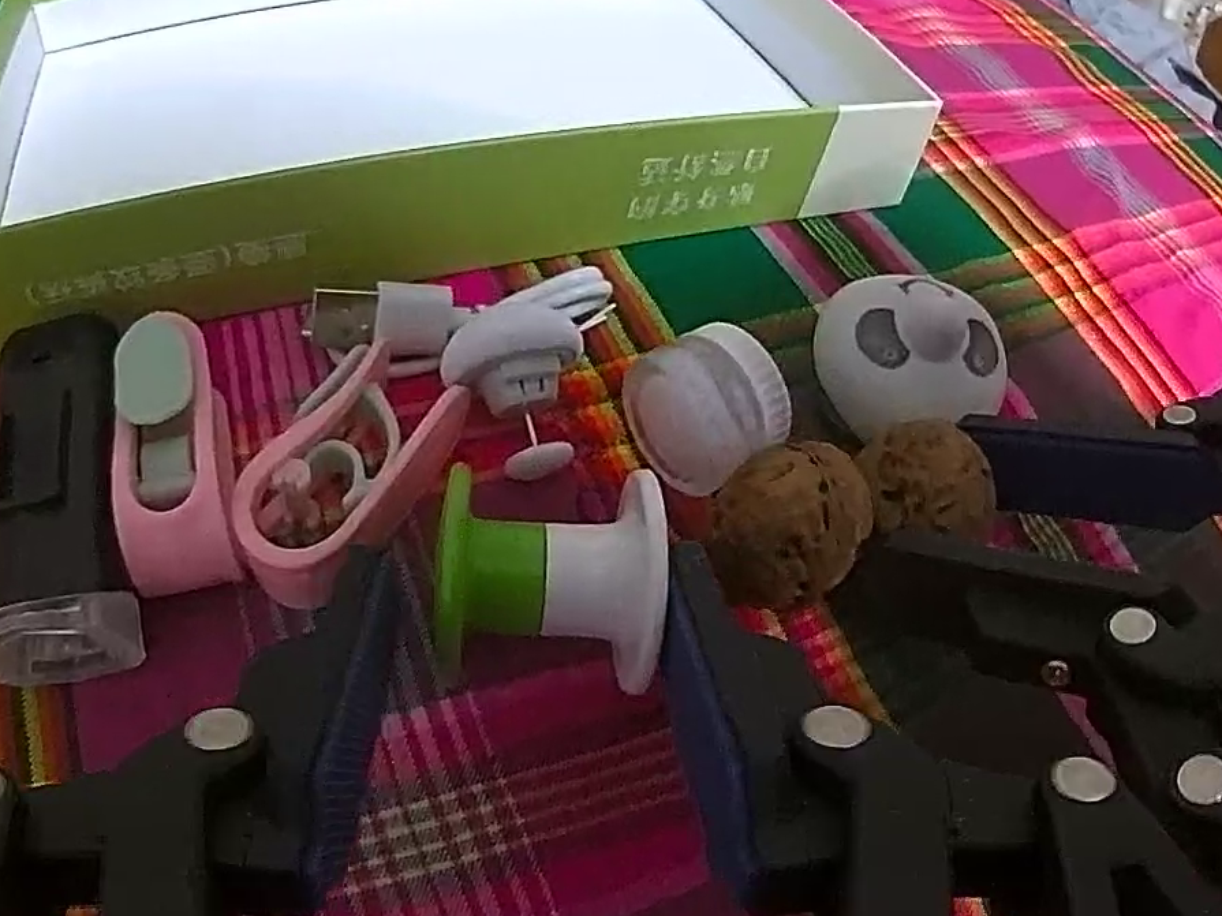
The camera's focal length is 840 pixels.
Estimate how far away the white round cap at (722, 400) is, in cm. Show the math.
True size ≈ 2.7 cm
Edges: (639, 445), (779, 370)
Apparent size = √((779 − 639)² + (445 − 370)²) = 159 px
Distance = focal length × true size ÷ apparent size = 840 × 2.7 ÷ 159 = 14.3 cm
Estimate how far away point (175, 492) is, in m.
0.124
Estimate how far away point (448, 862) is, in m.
0.106
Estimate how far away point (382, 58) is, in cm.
24.3
